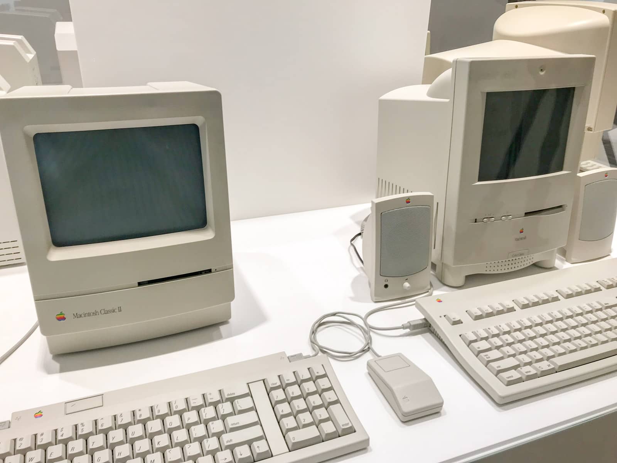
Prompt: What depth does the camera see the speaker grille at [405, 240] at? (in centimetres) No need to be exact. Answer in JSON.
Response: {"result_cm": 100}

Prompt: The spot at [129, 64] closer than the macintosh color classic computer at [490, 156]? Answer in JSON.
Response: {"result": false}

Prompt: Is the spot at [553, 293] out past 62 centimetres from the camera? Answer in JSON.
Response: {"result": true}

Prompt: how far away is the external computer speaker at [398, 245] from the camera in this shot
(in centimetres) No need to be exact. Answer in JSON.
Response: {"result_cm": 100}

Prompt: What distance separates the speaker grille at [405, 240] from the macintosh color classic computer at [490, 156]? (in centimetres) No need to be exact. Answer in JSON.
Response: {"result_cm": 17}

